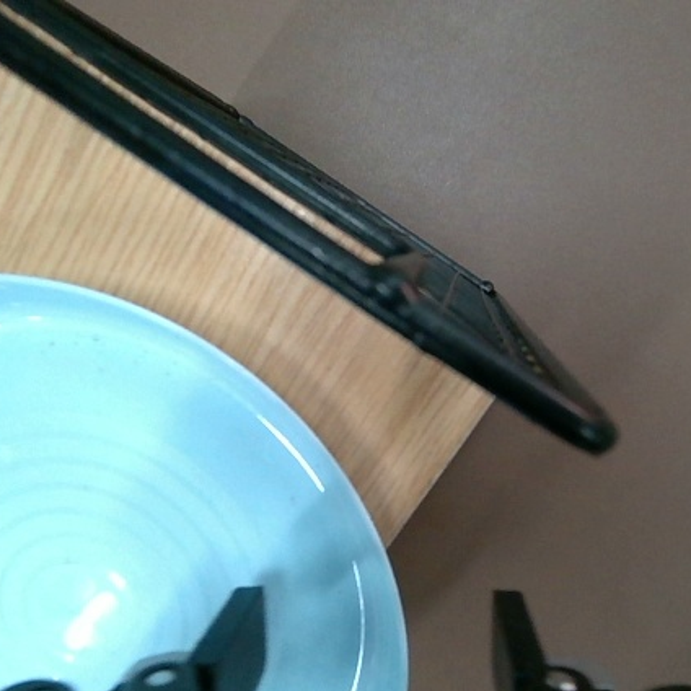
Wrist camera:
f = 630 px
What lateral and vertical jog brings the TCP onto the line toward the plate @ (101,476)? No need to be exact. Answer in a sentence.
Depth aside, aligning with the plate needs a move of 3 in left and 2 in up.
